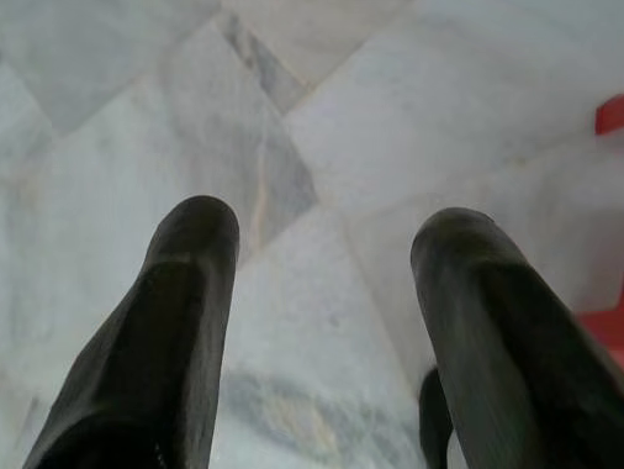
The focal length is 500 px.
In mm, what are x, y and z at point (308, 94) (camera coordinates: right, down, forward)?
(-4, -198, 702)

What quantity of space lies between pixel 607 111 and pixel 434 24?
0.826 ft

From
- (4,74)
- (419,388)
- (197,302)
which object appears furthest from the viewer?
(4,74)

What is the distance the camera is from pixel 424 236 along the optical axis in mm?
102

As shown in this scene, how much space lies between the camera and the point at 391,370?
24.90 inches

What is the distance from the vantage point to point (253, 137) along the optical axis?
0.702 meters

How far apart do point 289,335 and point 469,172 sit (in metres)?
0.316

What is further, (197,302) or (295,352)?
(295,352)

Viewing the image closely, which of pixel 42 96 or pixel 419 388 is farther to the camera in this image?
pixel 42 96

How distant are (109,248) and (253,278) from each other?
220 millimetres

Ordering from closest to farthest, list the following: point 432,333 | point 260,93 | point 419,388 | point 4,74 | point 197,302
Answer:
point 197,302 → point 432,333 → point 419,388 → point 260,93 → point 4,74

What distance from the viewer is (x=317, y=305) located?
0.655 metres

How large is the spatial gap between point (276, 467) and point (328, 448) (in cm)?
6.9

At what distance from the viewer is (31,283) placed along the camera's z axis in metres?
0.719

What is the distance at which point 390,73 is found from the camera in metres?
0.692

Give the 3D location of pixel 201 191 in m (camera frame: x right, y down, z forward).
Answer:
(-0.155, -0.060, 0.700)

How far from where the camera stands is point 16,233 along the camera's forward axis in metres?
0.737

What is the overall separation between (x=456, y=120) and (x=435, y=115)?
28 millimetres

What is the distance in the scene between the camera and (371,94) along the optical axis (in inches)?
27.20

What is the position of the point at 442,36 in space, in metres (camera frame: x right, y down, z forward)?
(0.182, -0.276, 0.692)

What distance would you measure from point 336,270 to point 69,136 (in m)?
0.464

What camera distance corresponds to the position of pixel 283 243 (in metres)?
0.673
